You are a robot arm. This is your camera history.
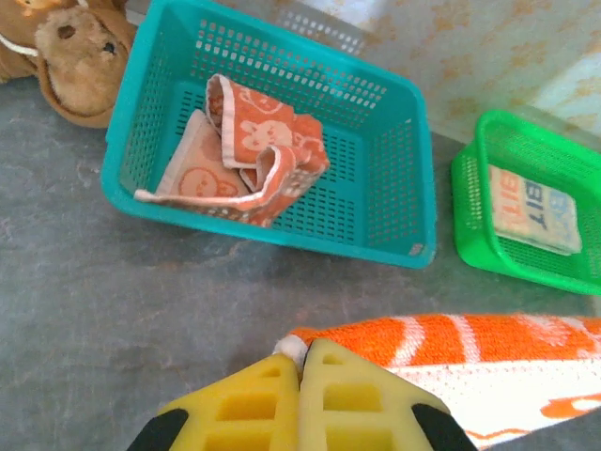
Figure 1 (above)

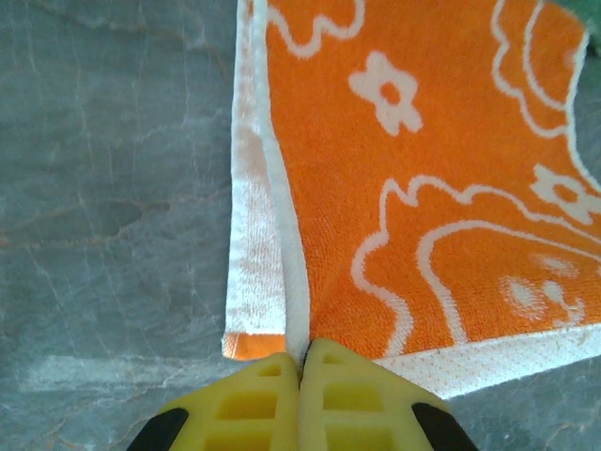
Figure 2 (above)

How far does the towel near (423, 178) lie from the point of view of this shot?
19.3 cm.
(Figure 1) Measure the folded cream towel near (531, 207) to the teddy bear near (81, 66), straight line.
69.5 cm.
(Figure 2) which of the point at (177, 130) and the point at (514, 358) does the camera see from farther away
The point at (177, 130).
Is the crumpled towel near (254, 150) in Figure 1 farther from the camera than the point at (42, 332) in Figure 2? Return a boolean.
True
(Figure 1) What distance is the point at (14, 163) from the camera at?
37.8 cm.
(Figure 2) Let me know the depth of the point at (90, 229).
16.3 cm.
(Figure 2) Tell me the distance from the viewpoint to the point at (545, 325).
12.9 cm.
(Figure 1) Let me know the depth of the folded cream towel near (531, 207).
64.3 cm.
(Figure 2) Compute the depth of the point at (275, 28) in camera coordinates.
17.0 cm.
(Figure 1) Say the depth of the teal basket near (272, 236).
35.1 cm.
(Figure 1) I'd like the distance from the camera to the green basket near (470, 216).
53.8 cm.
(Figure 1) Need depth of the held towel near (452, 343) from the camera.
10.8 cm.
